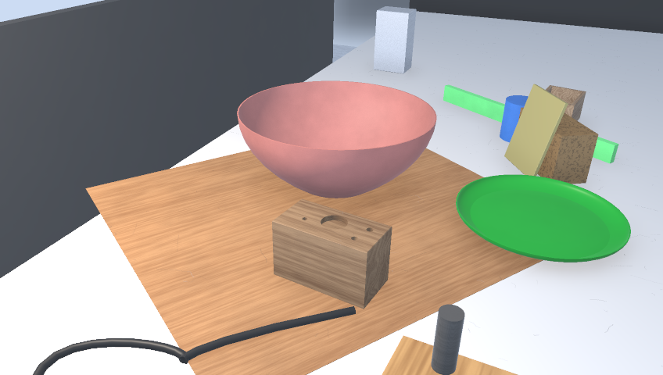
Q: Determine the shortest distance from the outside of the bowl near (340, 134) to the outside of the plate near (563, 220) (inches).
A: about 2.2 in
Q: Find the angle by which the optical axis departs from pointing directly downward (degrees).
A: about 62°
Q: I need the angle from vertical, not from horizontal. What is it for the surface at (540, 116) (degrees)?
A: about 13°
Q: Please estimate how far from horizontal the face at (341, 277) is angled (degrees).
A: about 90°
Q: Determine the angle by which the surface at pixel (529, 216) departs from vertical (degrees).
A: about 90°
